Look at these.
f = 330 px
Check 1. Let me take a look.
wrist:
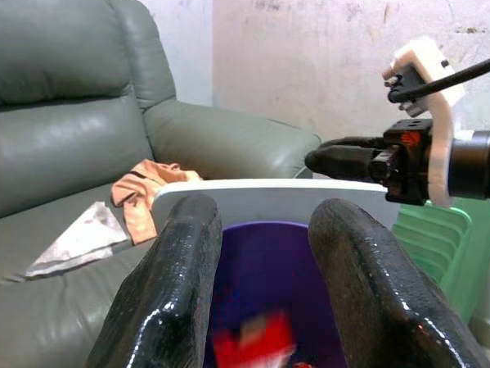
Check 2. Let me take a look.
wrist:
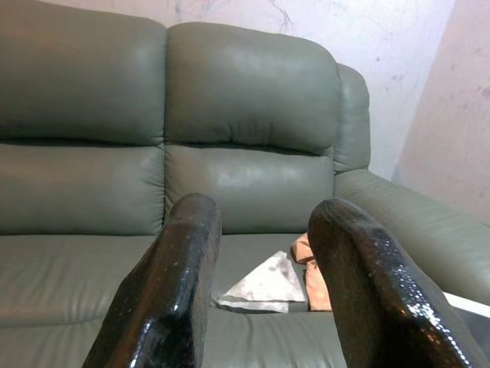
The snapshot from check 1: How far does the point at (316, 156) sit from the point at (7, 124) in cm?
88.9
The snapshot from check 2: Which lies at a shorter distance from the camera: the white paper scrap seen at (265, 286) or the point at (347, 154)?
white paper scrap seen at (265, 286)
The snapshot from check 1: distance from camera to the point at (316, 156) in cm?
29.5
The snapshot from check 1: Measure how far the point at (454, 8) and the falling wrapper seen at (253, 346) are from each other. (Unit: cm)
91.0
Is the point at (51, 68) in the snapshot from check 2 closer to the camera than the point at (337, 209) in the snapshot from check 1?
no
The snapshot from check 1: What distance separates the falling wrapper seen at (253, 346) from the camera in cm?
53.2
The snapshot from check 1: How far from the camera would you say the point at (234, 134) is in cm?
89.3
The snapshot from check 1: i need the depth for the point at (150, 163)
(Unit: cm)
94.1
